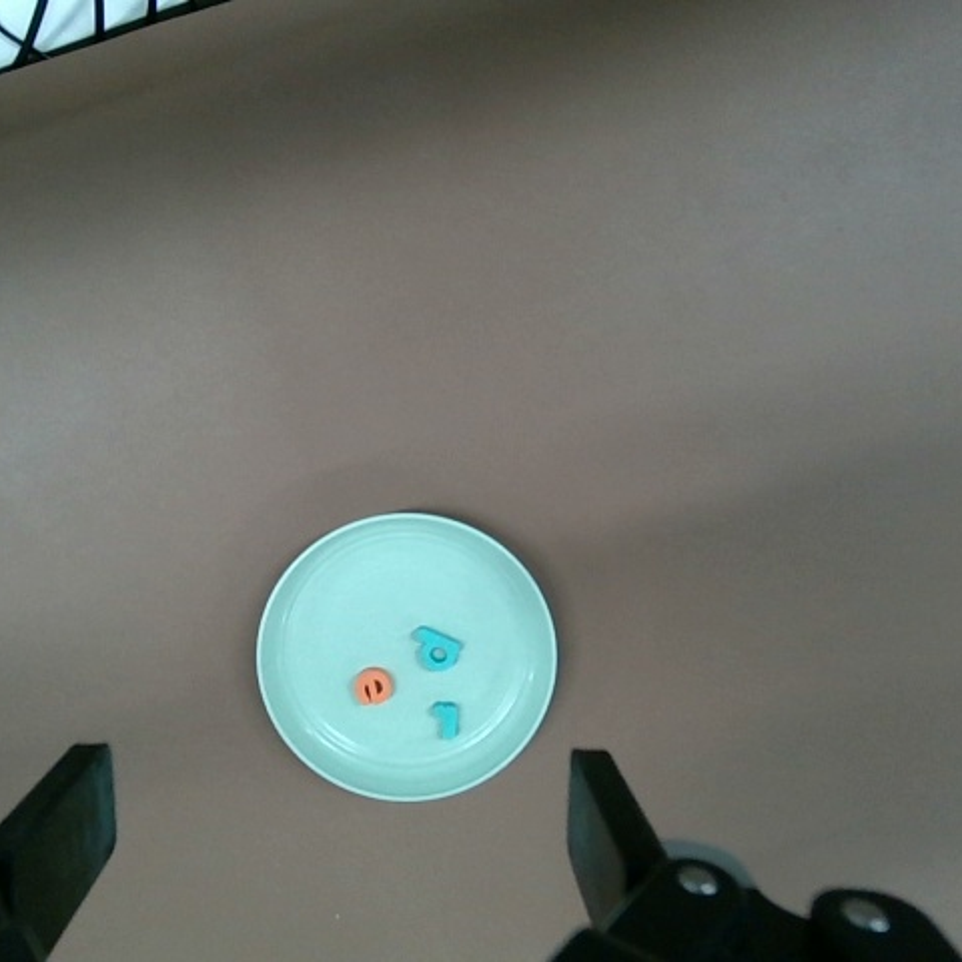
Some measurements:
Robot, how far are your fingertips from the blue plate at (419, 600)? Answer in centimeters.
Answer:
The gap is 37 centimeters.
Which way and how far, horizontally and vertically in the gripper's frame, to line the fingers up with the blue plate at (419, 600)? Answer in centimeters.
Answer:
Go 3 centimeters to the right and 6 centimeters down.
